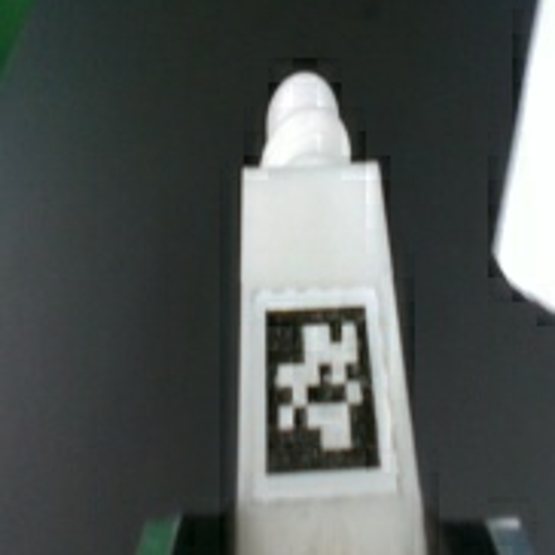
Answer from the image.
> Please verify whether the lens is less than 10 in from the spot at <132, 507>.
yes
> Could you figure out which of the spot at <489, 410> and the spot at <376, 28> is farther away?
the spot at <376, 28>
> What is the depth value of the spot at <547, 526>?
roughly 6.9 in
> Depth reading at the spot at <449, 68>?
roughly 8.7 in
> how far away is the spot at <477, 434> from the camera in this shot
roughly 7.2 in
